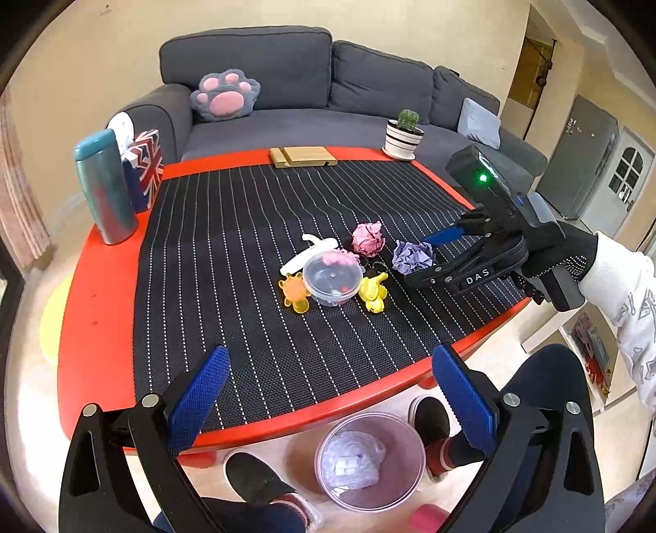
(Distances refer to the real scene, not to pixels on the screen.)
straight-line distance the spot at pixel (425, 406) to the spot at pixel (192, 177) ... 31.1 in
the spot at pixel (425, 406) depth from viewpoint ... 24.0 in
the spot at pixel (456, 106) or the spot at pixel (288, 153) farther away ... The spot at pixel (456, 106)
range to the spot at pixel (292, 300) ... 9.6 in
